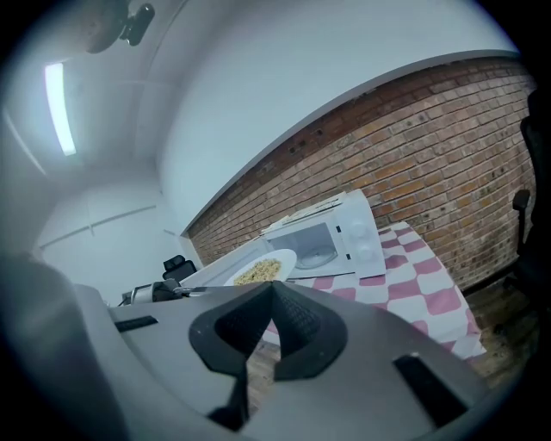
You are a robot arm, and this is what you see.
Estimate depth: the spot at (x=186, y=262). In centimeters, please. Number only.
175.2

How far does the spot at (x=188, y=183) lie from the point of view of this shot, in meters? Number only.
1.286

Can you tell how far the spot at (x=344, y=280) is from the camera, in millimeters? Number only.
388

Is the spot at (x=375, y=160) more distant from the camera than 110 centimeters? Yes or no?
No.

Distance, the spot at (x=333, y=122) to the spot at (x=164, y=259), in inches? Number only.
111.2

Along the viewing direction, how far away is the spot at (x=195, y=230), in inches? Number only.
74.5

